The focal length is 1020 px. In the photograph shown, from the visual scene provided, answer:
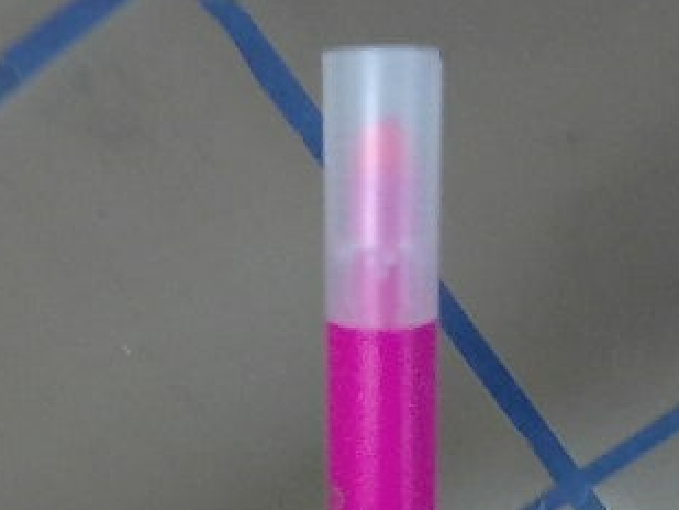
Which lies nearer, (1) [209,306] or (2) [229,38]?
(2) [229,38]

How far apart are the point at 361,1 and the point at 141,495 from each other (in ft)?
0.62

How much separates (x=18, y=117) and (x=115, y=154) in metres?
0.03

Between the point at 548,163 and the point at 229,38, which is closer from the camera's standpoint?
the point at 229,38

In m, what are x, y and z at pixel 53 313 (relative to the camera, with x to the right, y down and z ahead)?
(-0.096, 0.020, 0.342)

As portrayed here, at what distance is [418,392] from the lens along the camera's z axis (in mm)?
140

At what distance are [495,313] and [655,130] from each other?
0.08m

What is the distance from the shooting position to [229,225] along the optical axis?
339mm

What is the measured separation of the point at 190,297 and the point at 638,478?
0.604 feet

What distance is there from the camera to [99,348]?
0.35m

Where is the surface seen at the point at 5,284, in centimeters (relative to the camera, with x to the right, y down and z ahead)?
(-11.1, 1.0, 33.7)

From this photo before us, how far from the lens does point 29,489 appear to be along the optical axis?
14.24 inches

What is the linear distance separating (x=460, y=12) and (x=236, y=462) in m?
0.17

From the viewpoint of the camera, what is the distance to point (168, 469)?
36.5 cm

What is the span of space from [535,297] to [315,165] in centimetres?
9.1

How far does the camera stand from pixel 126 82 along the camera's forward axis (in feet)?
1.05

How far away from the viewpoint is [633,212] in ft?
1.16

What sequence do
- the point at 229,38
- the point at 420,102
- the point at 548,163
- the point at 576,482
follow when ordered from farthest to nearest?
the point at 576,482, the point at 548,163, the point at 229,38, the point at 420,102

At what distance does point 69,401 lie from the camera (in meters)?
0.35

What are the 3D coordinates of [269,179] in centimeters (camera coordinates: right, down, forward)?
(-2.3, -2.4, 33.5)

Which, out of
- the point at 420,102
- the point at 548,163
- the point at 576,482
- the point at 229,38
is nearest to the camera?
the point at 420,102

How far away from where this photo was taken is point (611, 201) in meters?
0.35
